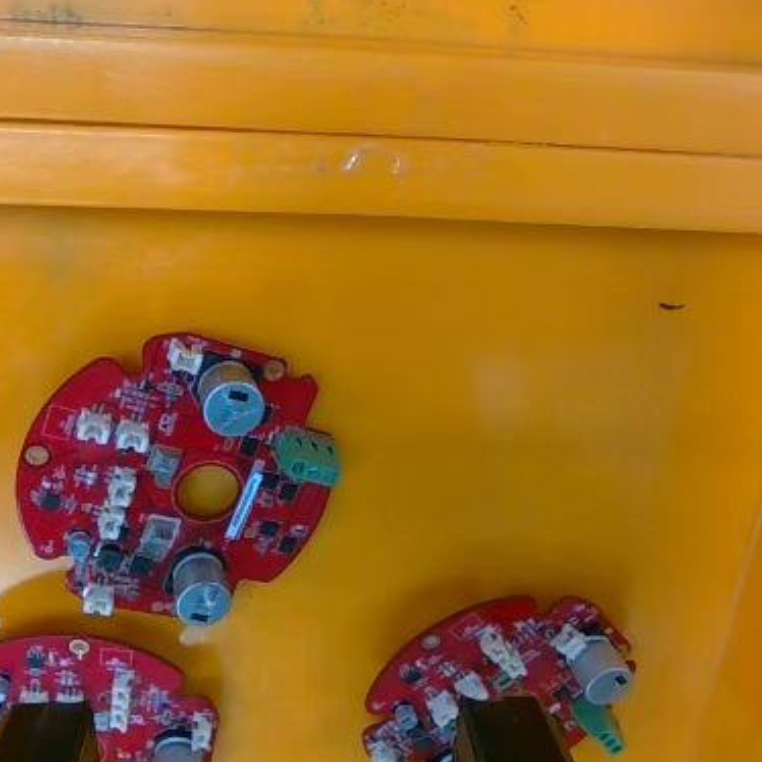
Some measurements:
Would swinging the camera right bring the metal cylinder at x=229, y=400 closer to the middle of the image? Answer: no
With pixel columns counted from the left edge, is the centre column minus the labelled yellow bin at x=66, y=43's column positive or negative? Answer: positive
Would a computed width ratio of the metal cylinder at x=229, y=400 over the circuit board at x=106, y=473 below one be a mistake? Answer: no
Would it be a mistake to say the circuit board at x=106, y=473 is smaller than the metal cylinder at x=229, y=400? Answer: yes
